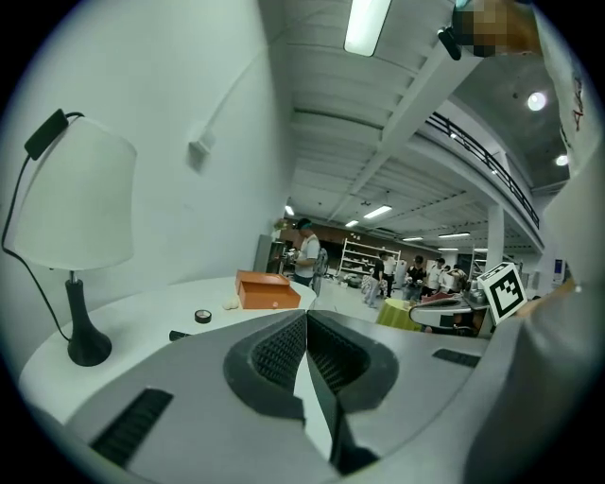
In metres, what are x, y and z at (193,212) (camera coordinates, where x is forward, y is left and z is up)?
(0.507, 0.470, 0.114)

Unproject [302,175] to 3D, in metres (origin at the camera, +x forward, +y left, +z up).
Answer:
(3.109, 0.068, 1.467)

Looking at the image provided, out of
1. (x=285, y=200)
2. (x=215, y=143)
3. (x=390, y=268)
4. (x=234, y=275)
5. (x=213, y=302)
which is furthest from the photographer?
(x=390, y=268)

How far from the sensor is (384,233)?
14.749 feet

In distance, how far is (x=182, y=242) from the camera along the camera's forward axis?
18.83 inches

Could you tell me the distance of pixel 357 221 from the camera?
4218 mm

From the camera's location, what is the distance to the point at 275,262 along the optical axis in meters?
1.981

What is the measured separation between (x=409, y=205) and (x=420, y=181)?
3.793 ft

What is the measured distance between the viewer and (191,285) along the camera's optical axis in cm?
48.9

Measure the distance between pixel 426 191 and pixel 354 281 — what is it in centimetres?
346.8

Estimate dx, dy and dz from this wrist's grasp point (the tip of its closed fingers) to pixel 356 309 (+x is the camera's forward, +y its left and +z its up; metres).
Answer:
(2.885, -1.189, -1.576)

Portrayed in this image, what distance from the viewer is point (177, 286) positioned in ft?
1.429

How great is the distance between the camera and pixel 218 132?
0.495 meters

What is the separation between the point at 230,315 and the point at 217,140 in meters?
0.719

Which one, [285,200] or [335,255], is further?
[335,255]

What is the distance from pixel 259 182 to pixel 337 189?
267.4cm

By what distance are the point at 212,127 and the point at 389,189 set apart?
3.239 m

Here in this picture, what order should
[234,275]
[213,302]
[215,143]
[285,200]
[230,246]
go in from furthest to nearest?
[285,200] > [234,275] > [230,246] > [215,143] > [213,302]

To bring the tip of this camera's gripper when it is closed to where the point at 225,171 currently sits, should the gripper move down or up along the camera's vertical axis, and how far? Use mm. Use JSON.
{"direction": "up", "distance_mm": 404}

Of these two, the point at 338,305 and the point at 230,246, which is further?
the point at 338,305

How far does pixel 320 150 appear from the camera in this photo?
2152mm

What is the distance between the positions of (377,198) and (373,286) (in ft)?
7.452

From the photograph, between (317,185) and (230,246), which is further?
(317,185)

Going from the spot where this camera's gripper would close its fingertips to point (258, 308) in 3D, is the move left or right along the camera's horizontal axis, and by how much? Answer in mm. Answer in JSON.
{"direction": "left", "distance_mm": 182}

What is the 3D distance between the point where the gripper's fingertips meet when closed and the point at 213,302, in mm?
505

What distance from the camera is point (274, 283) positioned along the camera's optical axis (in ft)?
2.142

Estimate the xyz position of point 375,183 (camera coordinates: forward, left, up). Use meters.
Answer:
(2.695, -1.477, 1.158)
